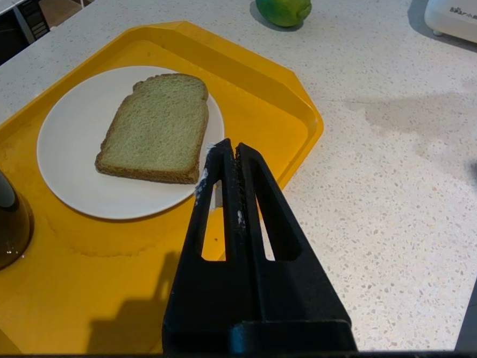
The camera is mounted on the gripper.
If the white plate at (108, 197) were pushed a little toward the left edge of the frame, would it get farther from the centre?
yes
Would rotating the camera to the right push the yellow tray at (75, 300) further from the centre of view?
yes
